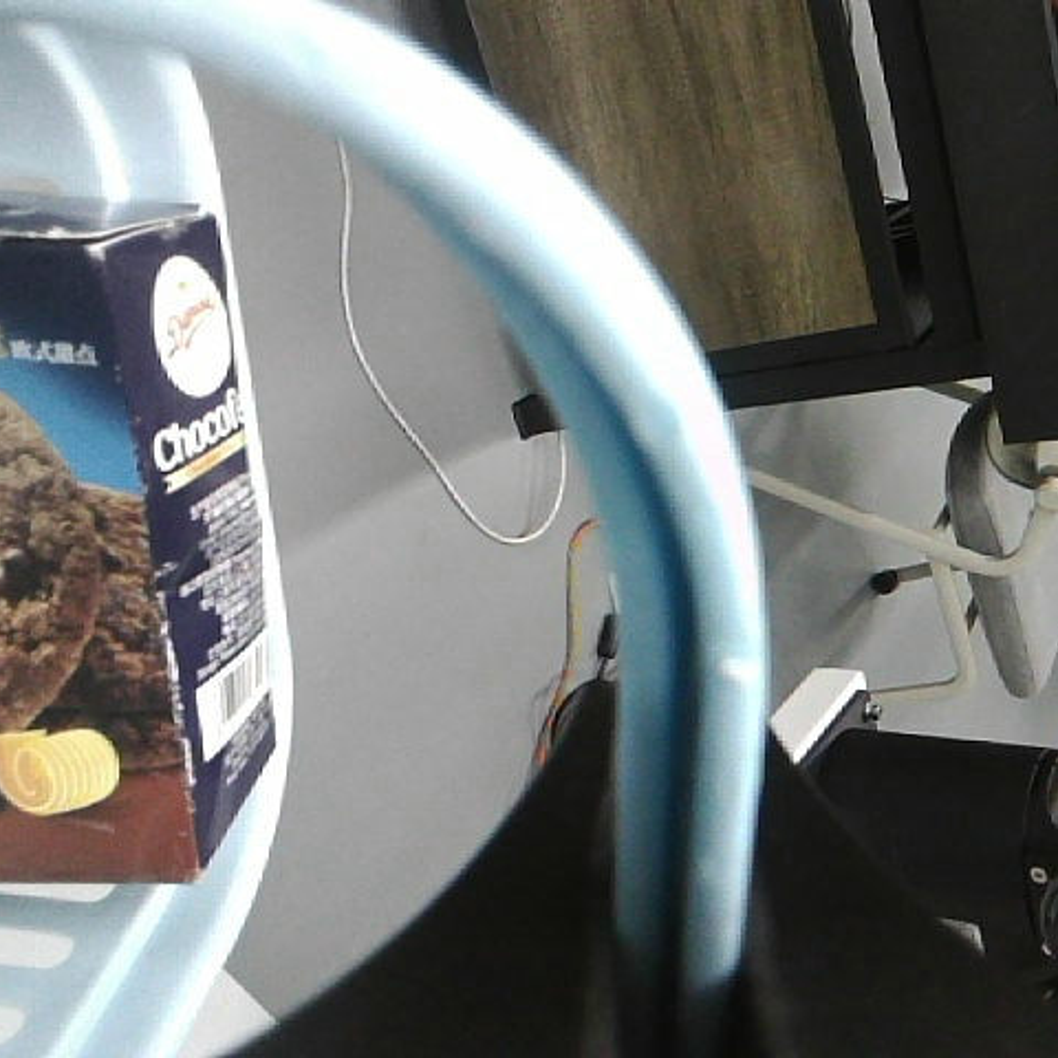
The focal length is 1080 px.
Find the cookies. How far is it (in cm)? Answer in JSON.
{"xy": [148, 532], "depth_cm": 18.6}
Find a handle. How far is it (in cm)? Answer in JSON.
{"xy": [646, 508], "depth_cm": 7.6}
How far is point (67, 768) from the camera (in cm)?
20.2
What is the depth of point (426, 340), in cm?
136.4
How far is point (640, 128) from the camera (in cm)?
124.8
